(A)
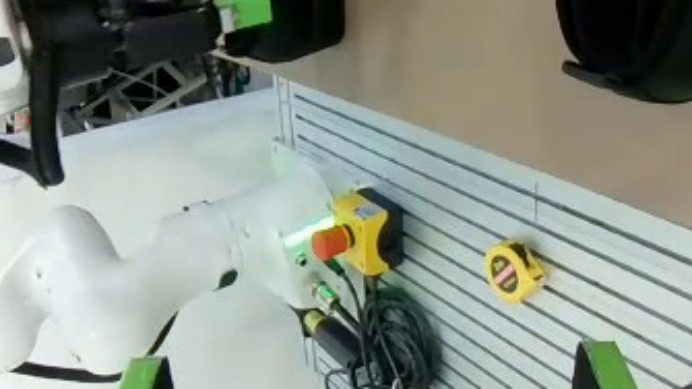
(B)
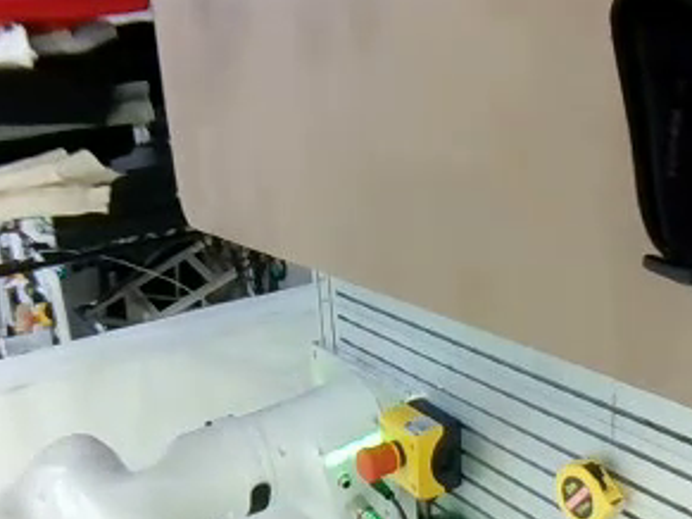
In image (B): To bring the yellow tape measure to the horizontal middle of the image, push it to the left.
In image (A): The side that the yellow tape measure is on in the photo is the right.
